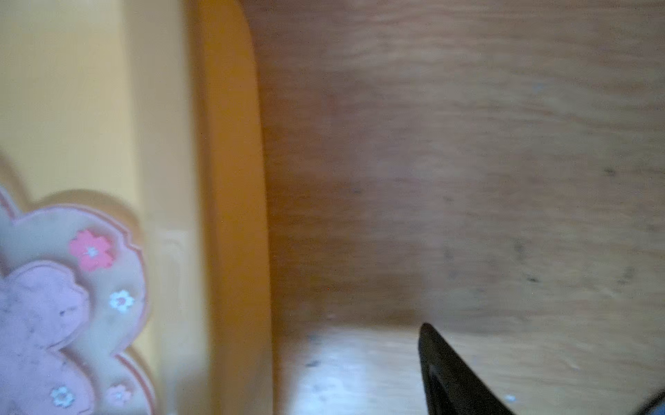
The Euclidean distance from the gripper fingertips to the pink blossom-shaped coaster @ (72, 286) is 12 centimetres.
